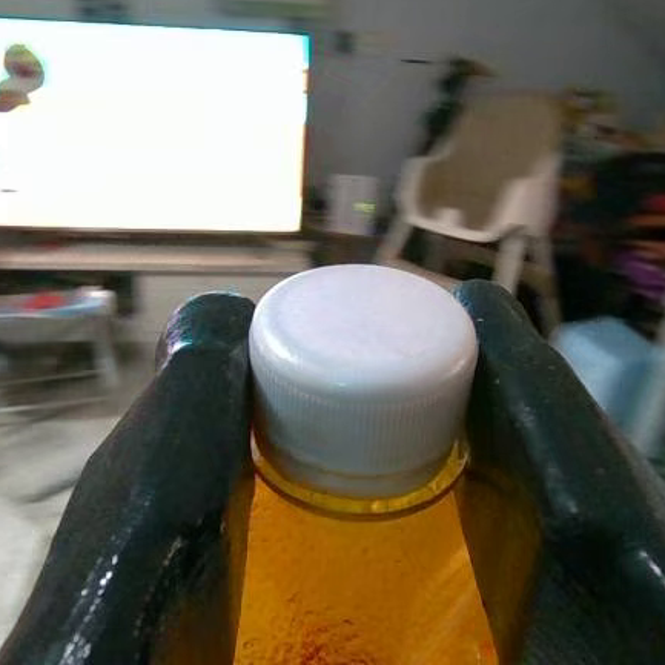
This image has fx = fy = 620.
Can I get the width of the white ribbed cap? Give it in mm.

25 mm, roughly.

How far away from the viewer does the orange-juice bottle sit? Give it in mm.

That's 74 mm.

